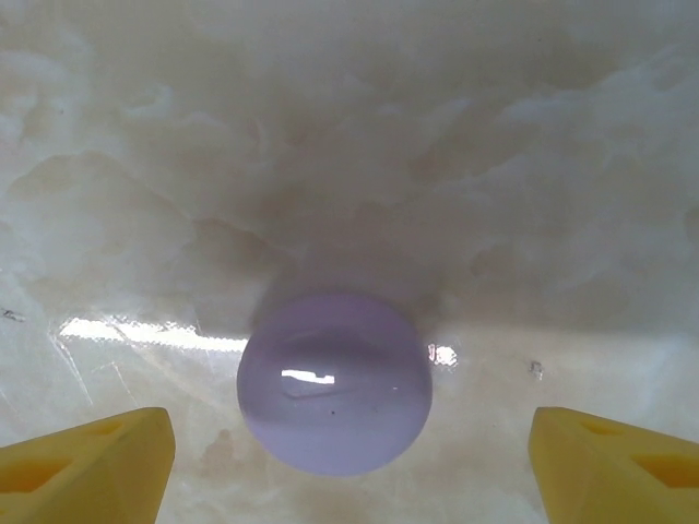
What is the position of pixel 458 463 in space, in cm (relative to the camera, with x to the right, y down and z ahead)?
(3.3, 6.0, 13.1)

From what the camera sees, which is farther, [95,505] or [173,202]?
[173,202]

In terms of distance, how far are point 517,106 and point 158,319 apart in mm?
107

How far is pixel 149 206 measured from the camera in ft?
0.35

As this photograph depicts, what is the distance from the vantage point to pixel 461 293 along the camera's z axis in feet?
0.37

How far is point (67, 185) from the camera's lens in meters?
0.11

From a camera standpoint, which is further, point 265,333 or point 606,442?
point 265,333

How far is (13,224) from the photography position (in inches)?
4.32

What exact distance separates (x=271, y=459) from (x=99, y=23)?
123 mm

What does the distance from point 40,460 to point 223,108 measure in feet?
0.26

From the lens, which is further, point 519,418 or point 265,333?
point 519,418

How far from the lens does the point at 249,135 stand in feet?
0.34

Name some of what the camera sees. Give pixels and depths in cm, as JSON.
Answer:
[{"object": "lilac case", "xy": [333, 393], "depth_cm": 10.1}]

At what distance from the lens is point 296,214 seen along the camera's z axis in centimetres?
10.8

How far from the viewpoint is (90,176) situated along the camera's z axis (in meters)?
0.11

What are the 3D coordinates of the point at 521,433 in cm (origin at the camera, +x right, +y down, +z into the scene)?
(5.1, 5.0, 12.7)

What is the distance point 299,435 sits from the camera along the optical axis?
0.11 m

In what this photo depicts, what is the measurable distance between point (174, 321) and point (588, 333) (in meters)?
0.11
